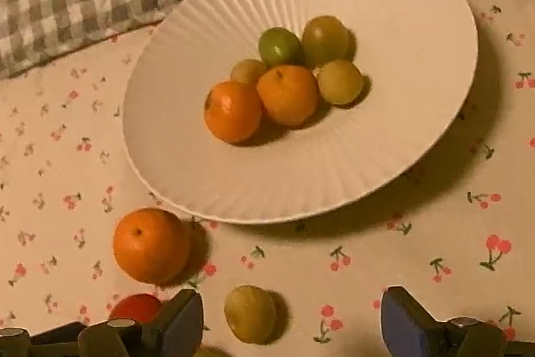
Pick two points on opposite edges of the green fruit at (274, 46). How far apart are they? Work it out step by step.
True size ≈ 2.6 cm
Edge pixels: (258, 49), (299, 44)
Apparent size = √((299 - 258)² + (49 - 44)²) = 41 px
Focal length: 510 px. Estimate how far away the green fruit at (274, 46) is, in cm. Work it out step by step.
Depth = focal length · true size / apparent size = 510 · 2.6 / 41 = 32.3 cm
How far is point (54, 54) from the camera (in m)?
0.431
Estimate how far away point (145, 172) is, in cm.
27.5
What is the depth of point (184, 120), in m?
0.310
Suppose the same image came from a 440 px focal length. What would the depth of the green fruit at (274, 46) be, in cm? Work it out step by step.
Depth = focal length · true size / apparent size = 440 · 2.6 / 41 = 27.9 cm
